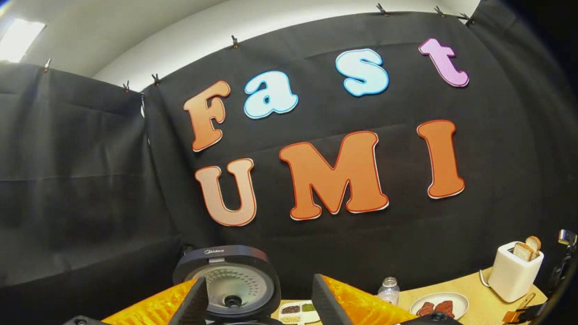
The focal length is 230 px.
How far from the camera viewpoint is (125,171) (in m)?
0.885

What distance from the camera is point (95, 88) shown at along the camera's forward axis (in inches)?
30.48

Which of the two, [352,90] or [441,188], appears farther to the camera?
[352,90]

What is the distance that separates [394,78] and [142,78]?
164.1cm

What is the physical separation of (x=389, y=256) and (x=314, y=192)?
411mm

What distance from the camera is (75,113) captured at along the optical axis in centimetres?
63.1

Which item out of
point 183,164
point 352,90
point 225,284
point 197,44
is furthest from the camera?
point 197,44

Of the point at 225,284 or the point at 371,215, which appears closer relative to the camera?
the point at 225,284

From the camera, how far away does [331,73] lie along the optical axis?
0.863 metres

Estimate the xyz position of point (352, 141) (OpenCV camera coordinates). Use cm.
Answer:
(23.9, -8.9, 81.2)

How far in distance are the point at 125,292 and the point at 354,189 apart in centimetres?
105.5

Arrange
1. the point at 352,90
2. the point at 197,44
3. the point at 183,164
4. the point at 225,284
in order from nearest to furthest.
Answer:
the point at 225,284, the point at 352,90, the point at 183,164, the point at 197,44

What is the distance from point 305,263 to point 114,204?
0.884 meters

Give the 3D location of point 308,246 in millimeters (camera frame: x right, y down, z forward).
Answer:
(87, 379, 836)

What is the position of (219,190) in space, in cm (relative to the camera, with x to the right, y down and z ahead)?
(-31.7, 14.3, 98.5)

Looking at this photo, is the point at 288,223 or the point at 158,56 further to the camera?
the point at 158,56

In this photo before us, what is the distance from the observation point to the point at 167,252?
953 millimetres

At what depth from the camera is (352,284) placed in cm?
75.5

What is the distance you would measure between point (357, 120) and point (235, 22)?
120.9 cm

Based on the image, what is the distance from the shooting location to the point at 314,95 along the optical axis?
0.875 metres

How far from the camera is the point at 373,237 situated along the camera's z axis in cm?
75.4

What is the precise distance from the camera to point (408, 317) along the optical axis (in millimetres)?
77

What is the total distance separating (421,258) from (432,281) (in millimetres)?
133
